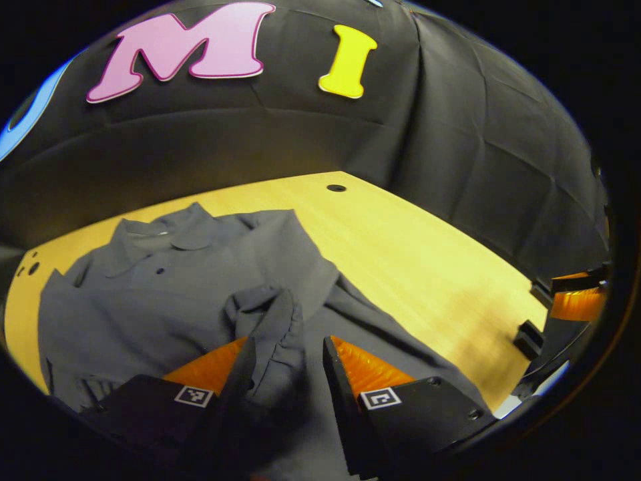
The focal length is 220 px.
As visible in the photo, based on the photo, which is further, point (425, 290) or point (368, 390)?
point (425, 290)

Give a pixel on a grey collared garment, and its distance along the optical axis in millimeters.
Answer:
(165,294), 194 millimeters

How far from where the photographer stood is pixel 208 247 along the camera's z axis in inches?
11.25

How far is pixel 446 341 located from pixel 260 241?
0.292 m

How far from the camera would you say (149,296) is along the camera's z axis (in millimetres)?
183

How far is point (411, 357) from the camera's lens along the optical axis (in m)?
0.172

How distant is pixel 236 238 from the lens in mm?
305

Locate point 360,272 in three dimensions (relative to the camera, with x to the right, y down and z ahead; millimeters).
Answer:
(54, 49, 282)

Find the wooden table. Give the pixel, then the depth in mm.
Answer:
(433, 266), 309 mm

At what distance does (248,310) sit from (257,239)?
133 mm

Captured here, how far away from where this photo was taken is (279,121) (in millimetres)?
426

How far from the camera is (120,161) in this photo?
0.260 m

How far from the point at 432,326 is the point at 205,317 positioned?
0.850 ft

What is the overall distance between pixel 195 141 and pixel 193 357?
0.442 meters

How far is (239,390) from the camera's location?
66 mm

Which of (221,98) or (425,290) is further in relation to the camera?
(221,98)

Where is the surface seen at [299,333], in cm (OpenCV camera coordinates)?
(-1.8, 10.1, 18.8)

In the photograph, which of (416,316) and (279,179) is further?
(279,179)

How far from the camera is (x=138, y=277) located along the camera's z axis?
0.201 m
